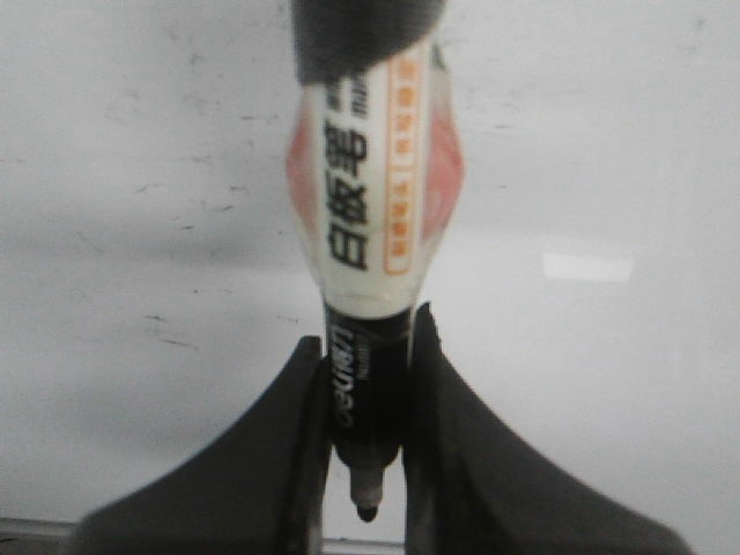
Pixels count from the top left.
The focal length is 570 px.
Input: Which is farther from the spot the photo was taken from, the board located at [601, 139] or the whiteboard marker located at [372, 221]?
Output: Of the board located at [601, 139] and the whiteboard marker located at [372, 221], the more distant from the viewpoint is the board.
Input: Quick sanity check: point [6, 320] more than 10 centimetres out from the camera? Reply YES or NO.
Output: YES.
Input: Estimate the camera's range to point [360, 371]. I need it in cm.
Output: From where the picture was taken, point [360, 371] is about 9.3 centimetres away.
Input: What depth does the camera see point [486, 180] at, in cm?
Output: From where the picture was taken, point [486, 180] is about 16.1 centimetres away.
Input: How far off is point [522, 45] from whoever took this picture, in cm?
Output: Point [522, 45] has a depth from the camera of 13.7 centimetres.
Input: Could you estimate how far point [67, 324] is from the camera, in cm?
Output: The distance from the camera to point [67, 324] is 20.5 centimetres.
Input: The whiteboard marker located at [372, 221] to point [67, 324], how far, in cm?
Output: A string stretched from the whiteboard marker located at [372, 221] to point [67, 324] would measure 17.1 centimetres.
